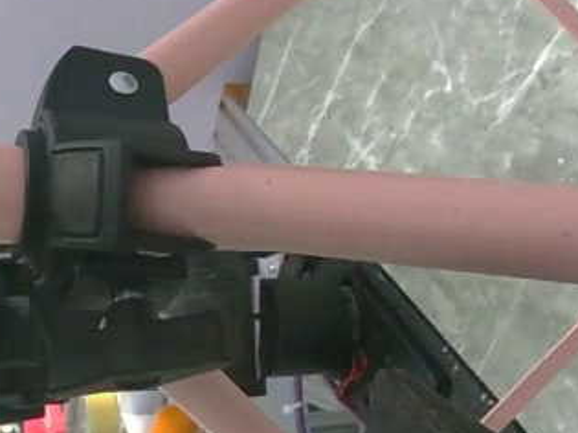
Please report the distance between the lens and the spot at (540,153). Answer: 38.1 centimeters
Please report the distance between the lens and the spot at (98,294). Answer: 14.4 centimeters
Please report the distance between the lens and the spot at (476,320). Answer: 41.8 centimeters
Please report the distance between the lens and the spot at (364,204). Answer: 12.7 centimeters
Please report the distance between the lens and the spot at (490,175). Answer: 41.0 centimeters
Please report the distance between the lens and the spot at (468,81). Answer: 42.9 centimeters
